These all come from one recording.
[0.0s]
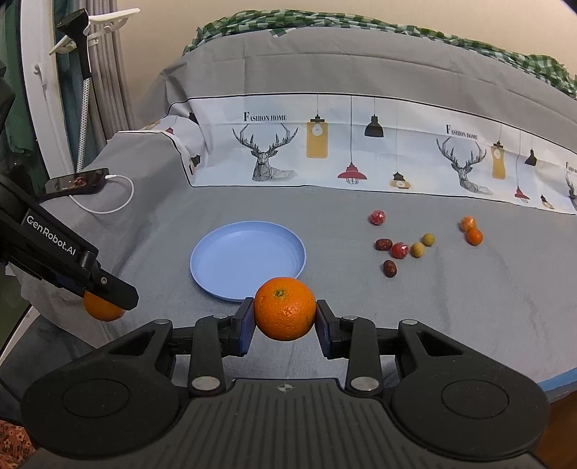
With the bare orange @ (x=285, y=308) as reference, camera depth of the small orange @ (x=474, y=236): farther.
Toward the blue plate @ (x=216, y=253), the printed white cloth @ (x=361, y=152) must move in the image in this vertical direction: down.
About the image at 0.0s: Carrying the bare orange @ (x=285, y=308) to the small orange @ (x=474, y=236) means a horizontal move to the right in the frame.
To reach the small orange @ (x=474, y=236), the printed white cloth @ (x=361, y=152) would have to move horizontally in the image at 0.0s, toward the right.
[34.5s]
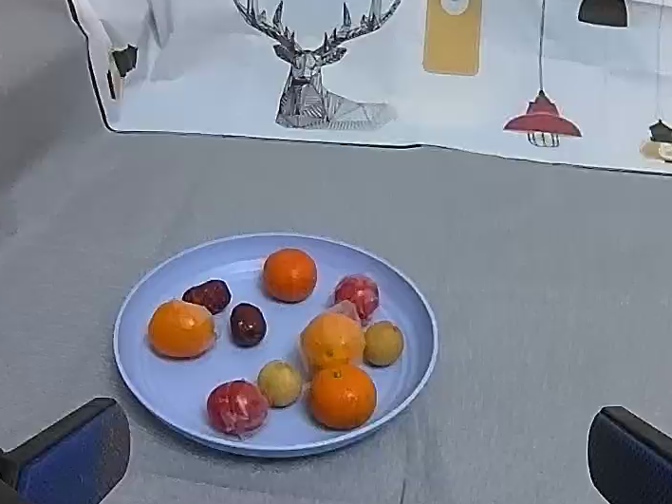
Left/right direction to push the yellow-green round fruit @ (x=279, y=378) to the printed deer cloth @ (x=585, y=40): right.
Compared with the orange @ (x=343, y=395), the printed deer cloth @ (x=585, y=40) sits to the right in the photo.
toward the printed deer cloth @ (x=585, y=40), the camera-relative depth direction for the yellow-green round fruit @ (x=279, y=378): farther
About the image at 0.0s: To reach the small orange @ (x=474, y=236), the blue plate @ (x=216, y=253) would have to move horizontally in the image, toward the right.
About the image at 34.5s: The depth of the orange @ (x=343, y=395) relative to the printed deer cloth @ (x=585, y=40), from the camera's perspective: closer.
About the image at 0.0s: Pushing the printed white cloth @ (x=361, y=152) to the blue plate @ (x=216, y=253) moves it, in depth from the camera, closer
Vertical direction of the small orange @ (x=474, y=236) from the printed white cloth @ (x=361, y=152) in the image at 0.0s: down
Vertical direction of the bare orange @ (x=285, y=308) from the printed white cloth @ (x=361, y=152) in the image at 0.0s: down
